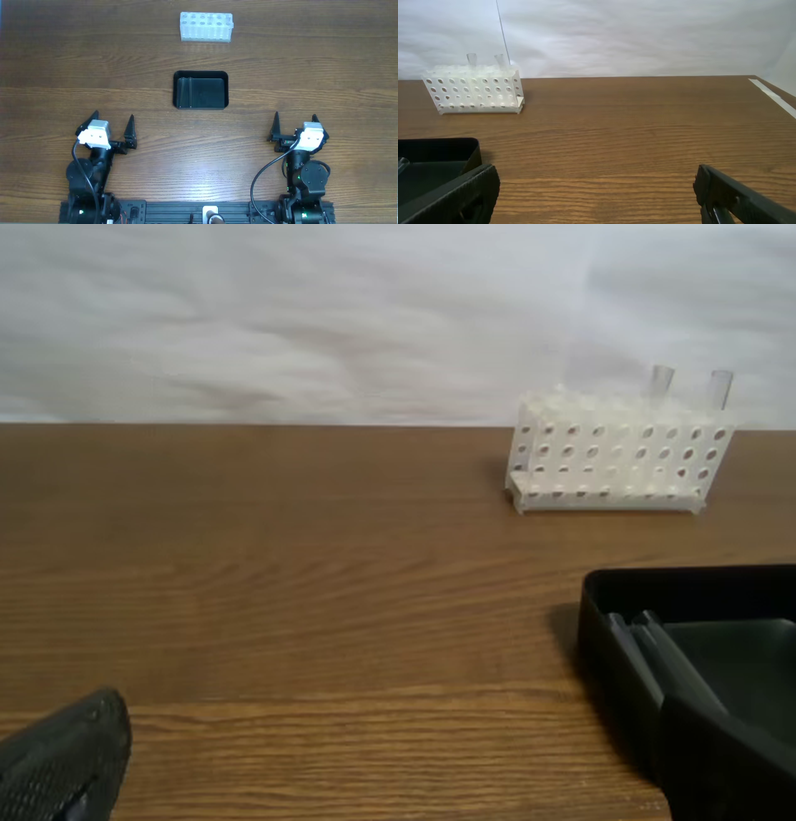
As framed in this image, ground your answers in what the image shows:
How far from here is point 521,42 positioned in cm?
56.1

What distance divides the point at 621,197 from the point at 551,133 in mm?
185

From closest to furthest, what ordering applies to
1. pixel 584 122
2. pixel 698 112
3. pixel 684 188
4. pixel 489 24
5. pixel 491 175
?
1. pixel 491 175
2. pixel 684 188
3. pixel 584 122
4. pixel 698 112
5. pixel 489 24

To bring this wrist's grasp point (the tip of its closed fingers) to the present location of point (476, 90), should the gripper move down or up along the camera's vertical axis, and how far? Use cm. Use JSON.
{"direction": "up", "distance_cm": 7.8}

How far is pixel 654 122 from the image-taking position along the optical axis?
0.429 metres

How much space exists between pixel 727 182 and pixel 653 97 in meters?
0.462

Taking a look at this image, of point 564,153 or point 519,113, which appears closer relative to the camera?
point 564,153

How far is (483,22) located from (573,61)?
0.836ft

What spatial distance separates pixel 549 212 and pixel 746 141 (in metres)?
0.372

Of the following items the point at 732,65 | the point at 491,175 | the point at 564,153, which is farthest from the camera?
the point at 732,65

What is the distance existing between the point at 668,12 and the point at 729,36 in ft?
0.677

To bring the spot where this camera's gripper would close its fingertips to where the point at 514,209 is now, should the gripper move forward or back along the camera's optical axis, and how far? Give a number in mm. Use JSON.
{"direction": "forward", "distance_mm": 162}

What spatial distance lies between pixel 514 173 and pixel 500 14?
1.392 ft

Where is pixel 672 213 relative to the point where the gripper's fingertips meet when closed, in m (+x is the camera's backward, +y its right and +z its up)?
(-0.160, 0.096, -0.098)

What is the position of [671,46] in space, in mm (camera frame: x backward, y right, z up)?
(-593, 217, 199)

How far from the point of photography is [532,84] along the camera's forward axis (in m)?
0.579

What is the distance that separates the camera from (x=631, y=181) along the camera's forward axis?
300 mm

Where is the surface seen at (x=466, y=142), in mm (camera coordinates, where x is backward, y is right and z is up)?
(-314, -204, -45)

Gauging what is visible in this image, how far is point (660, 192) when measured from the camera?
0.285 m

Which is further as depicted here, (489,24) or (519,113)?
(489,24)

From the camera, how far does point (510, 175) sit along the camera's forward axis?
1.000ft

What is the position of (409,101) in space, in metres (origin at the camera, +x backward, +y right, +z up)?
(-0.491, -0.458, 0.032)

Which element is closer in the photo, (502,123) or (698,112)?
(502,123)

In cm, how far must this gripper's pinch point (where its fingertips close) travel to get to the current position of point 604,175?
22.1

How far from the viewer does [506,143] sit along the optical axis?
1.201 ft

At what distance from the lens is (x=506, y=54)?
575mm

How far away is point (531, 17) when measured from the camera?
52.7 centimetres
